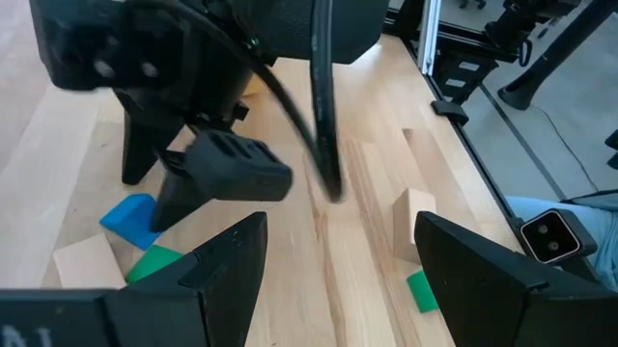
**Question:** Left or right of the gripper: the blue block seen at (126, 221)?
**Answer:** Left, that's it.

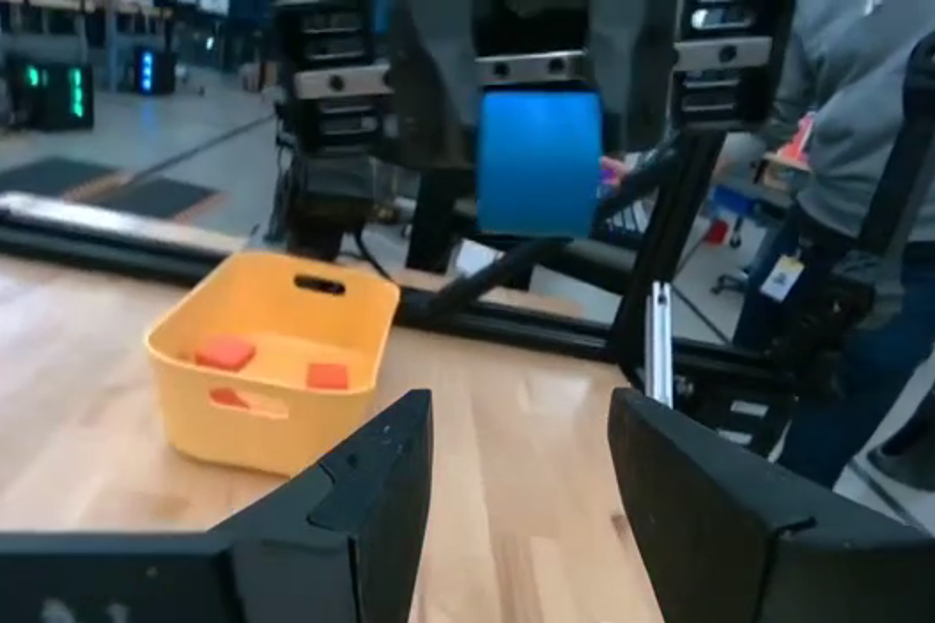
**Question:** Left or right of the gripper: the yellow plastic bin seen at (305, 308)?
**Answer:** Left, that's it.

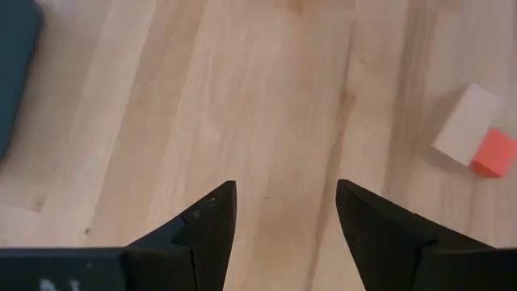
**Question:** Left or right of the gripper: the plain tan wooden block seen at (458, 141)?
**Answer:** Right, that's it.

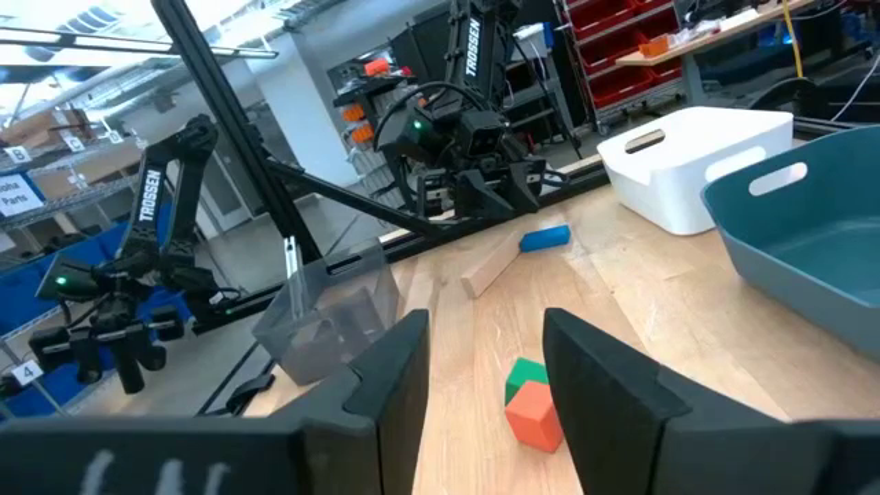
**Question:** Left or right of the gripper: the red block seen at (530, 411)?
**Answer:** Right, that's it.

